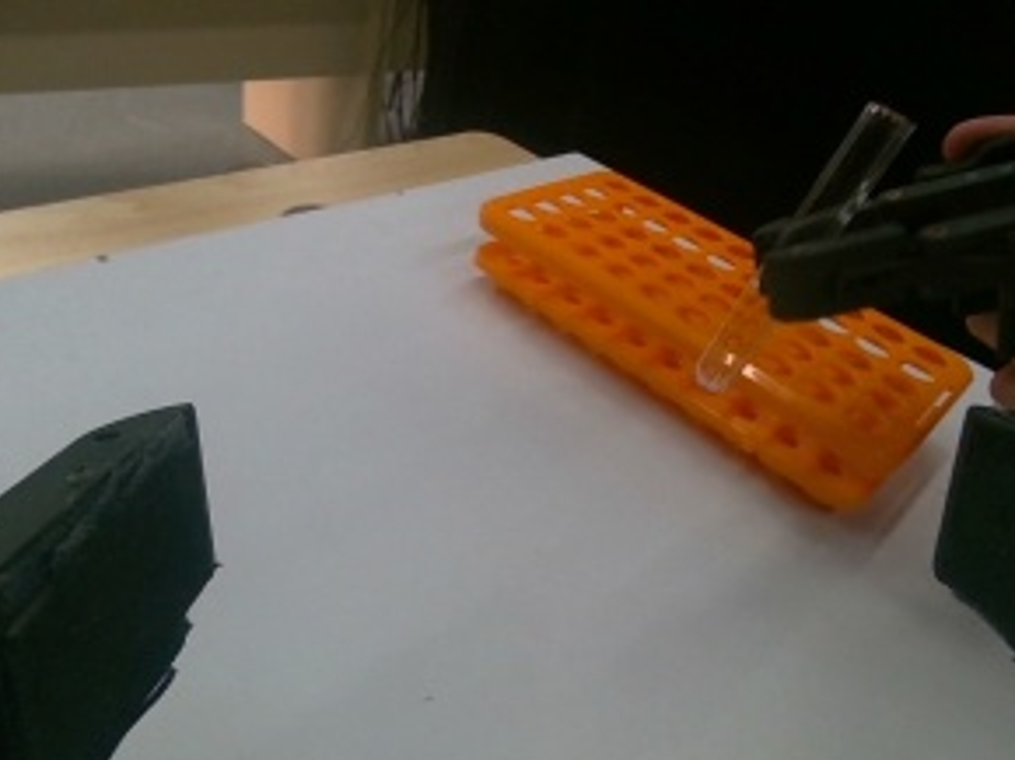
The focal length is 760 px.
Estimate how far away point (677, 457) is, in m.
0.354
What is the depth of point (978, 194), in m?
0.243
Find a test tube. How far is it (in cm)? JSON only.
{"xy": [883, 131], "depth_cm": 21.6}
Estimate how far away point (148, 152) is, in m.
1.993
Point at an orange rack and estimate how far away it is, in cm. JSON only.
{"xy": [614, 264], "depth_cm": 38.5}
